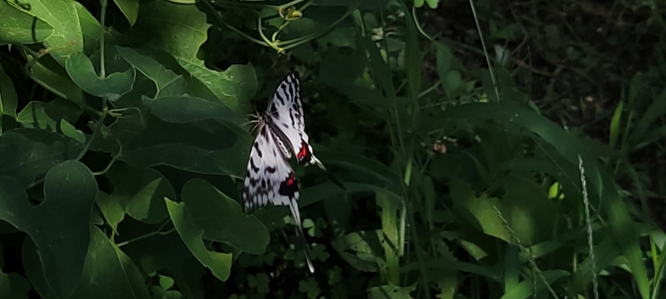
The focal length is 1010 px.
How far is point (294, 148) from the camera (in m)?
0.409
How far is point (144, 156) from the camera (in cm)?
39.9
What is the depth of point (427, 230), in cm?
54.9
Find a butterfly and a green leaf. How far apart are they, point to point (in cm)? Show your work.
Butterfly: at (278, 153), depth ≈ 40.4 cm
Green leaf: at (190, 148), depth ≈ 40.2 cm
Difference in the image plane ≈ 3.5 cm
Depth difference = 40.4 − 40.2 = 0.2 cm
Straight-line distance = √(difference in the image plane² + depth difference²) = √(3.5² + 0.2²) = 3.5 cm
